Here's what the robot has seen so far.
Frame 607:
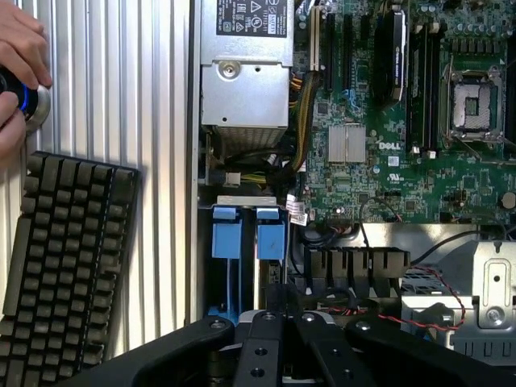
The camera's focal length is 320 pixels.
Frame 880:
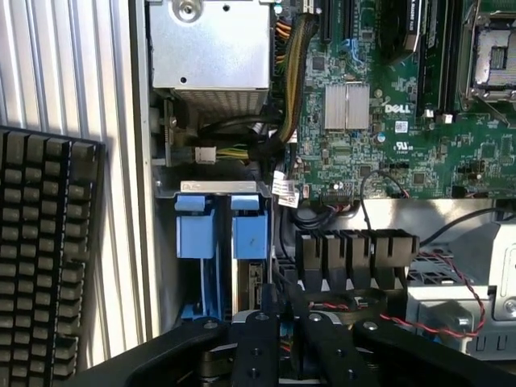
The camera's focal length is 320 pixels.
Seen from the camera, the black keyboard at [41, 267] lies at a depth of 31.5 centimetres.
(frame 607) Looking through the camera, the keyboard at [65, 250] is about 36.6 centimetres away.
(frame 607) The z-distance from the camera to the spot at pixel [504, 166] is 38.9 centimetres.
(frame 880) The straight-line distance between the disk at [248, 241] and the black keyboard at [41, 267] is 24.8 centimetres.
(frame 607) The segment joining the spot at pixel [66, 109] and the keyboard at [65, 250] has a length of 17.4 centimetres.
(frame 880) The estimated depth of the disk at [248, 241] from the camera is 19.3 centimetres.
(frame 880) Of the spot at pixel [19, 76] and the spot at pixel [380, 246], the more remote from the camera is the spot at pixel [19, 76].
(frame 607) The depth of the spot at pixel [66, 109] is 39.0 centimetres.
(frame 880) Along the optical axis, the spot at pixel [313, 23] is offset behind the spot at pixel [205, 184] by 4.8 centimetres.
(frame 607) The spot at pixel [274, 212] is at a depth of 23.6 centimetres.
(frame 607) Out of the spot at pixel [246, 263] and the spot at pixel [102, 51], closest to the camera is the spot at pixel [246, 263].
